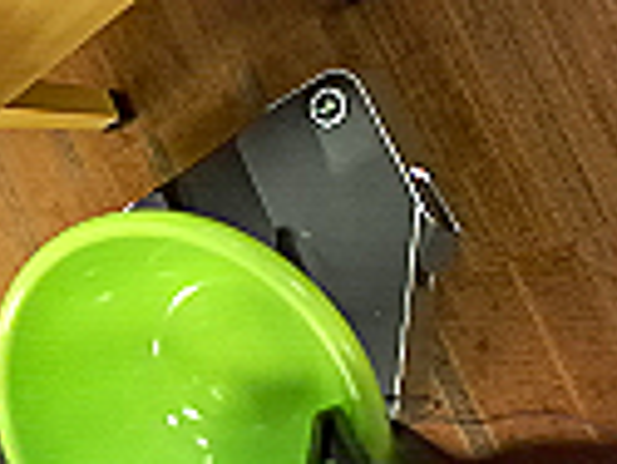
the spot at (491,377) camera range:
93.3 cm.
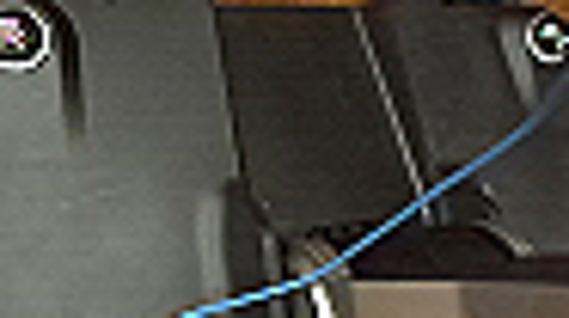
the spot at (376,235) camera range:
37.2 cm.
